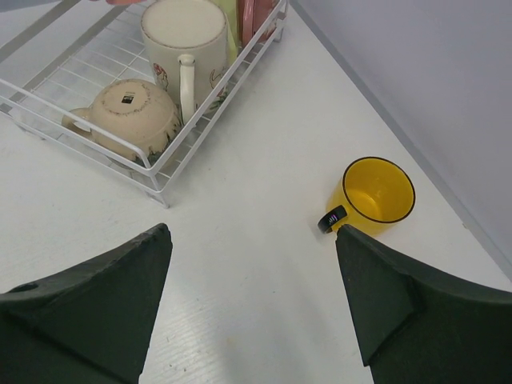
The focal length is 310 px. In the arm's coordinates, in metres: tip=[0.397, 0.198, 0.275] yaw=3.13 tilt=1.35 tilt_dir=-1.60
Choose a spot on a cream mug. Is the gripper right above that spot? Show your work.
Cream mug: at (184, 31)
Going straight down, the gripper lands at: (237, 304)
Gap right in the image ≈ -0.074 m
Gap up in the image ≈ 0.276 m
Image right, in the arm's axes = (cos(yaw), sin(yaw)) = (cos(3.13), sin(3.13)) = (-1.000, 0.012)
Image up, in the arm's axes = (-sin(yaw), cos(yaw)) = (-0.012, -1.000)
Move = gap right * image right + gap up * image up = -0.074 * (-1.000, 0.012) + 0.276 * (-0.012, -1.000) = (0.071, -0.277) m
New position = tip + move = (0.397, 0.198) + (0.071, -0.277) = (0.468, -0.079) m
Length of the move = sqrt(0.071^2 + (-0.277)^2) = 0.286 m
Lined up (within 0.02 m)? 0.286 >= 0.02, so no
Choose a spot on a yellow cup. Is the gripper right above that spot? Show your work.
Yellow cup: at (374, 196)
Going straight down, the gripper lands at: (237, 304)
Gap right in the image ≈ 0.188 m
Gap up in the image ≈ 0.145 m
Image right, in the arm's axes = (cos(yaw), sin(yaw)) = (cos(3.13), sin(3.13)) = (-1.000, 0.012)
Image up, in the arm's axes = (-sin(yaw), cos(yaw)) = (-0.012, -1.000)
Move = gap right * image right + gap up * image up = 0.188 * (-1.000, 0.012) + 0.145 * (-0.012, -1.000) = (-0.190, -0.143) m
New position = tip + move = (0.397, 0.198) + (-0.190, -0.143) = (0.207, 0.055) m
Length of the move = sqrt((-0.190)^2 + (-0.143)^2) = 0.238 m
Lined up (within 0.02 m)? 0.238 >= 0.02, so no
